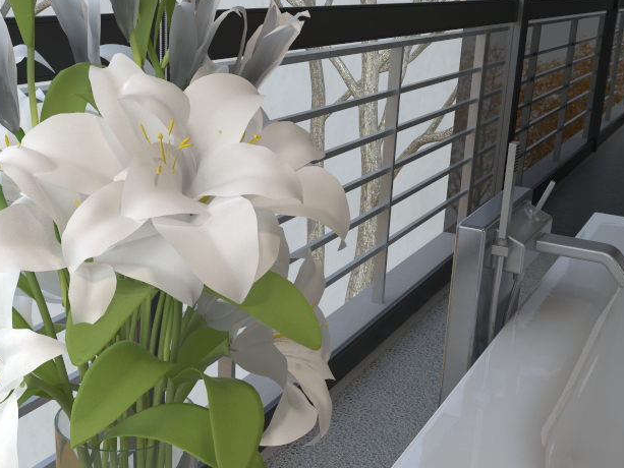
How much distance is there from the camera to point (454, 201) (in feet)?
19.9

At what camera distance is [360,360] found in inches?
111

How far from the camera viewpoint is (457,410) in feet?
4.79

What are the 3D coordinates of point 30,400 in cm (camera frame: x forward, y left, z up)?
(388, 120, -71)

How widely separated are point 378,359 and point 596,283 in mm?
909

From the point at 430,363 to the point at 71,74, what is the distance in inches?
85.1

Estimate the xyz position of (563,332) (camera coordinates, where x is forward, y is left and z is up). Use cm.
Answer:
(180, -51, -20)

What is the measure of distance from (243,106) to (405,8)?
6.53ft

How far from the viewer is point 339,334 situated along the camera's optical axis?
15.1ft

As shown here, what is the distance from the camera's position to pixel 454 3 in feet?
9.94

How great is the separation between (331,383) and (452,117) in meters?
2.11

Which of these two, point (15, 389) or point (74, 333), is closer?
point (74, 333)

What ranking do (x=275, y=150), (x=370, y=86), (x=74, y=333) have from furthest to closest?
(x=370, y=86) → (x=275, y=150) → (x=74, y=333)

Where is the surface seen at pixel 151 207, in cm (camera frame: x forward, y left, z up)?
(69, 12, 2)

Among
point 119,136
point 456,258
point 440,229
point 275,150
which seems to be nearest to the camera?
point 119,136

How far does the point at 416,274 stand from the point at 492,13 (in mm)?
2298

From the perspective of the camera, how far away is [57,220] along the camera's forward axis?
71 cm

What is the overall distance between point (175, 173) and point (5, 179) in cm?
20

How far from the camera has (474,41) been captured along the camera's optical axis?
613cm

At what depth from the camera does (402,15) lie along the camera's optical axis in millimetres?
2619

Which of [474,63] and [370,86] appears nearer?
[474,63]

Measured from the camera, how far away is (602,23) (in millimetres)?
3717

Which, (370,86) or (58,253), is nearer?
(58,253)
